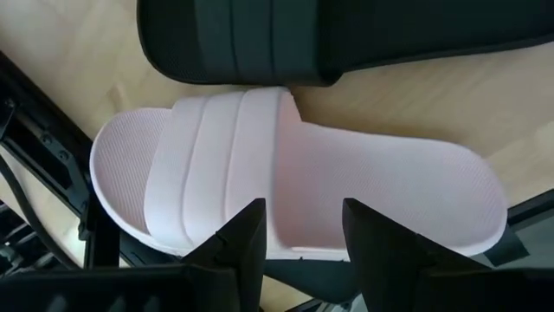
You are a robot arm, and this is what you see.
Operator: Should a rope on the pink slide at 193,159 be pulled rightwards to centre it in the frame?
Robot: Yes
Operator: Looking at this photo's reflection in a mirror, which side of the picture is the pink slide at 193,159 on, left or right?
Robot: Right
